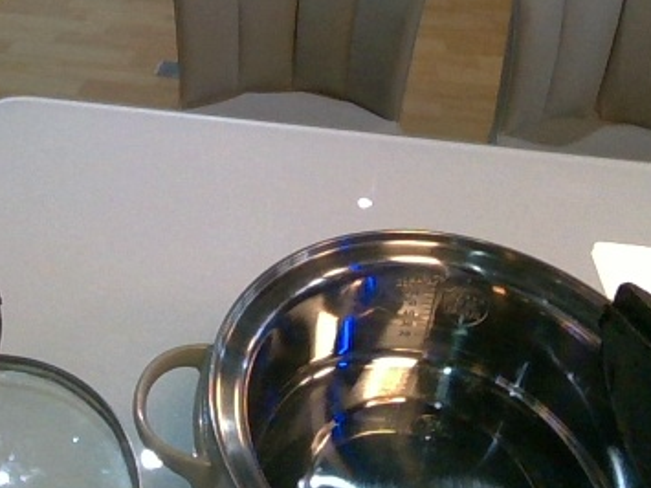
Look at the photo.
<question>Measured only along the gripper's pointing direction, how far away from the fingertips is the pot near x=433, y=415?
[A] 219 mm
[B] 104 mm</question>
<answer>A</answer>
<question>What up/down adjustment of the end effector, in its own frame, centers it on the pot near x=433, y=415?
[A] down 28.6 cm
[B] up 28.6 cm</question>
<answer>A</answer>
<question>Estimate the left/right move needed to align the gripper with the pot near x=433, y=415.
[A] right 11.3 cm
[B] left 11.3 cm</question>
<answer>A</answer>
